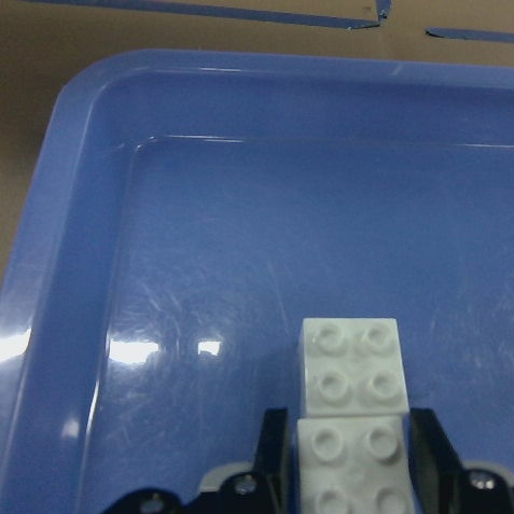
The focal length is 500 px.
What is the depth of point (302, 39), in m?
0.283
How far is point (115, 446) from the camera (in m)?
0.159
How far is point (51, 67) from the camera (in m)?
0.250
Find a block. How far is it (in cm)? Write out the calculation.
Location: (351, 376)
Edge pixels: (303, 367), (402, 365)
Size in the image = √((402 − 303)² + (367 − 365)²) = 99 px
Actual size ≈ 3.2 cm
Distance from the camera = focal length × actual size / size in the image = 500 × 3.2 / 99 = 16.2 cm
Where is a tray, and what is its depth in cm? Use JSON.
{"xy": [222, 198], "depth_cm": 21.6}
